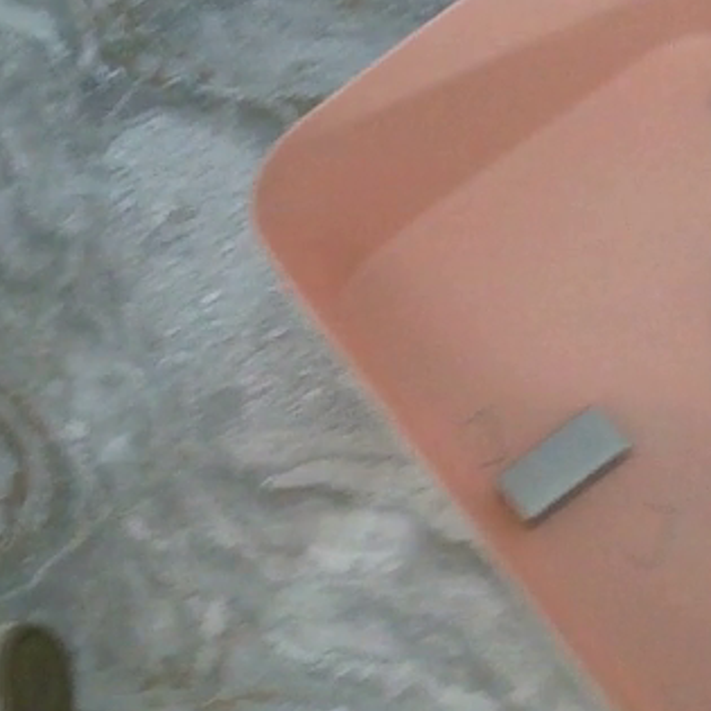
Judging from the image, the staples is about 1.0 in long.
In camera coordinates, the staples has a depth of 7.1 in.
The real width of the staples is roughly 0.5 in.
